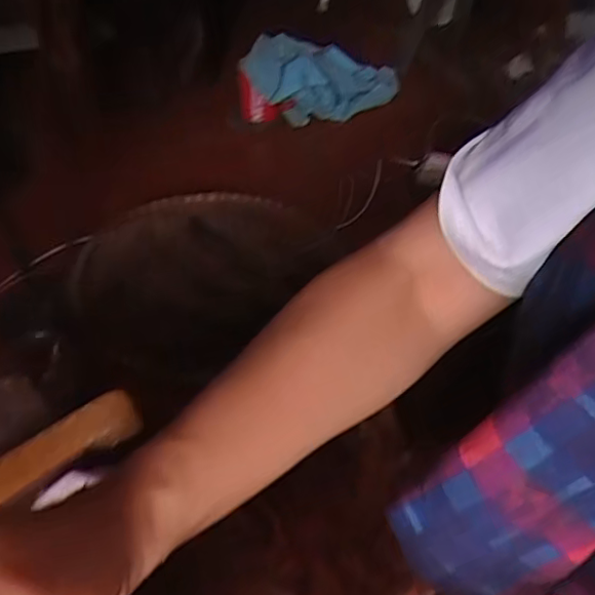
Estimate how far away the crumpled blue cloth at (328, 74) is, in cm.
107.7
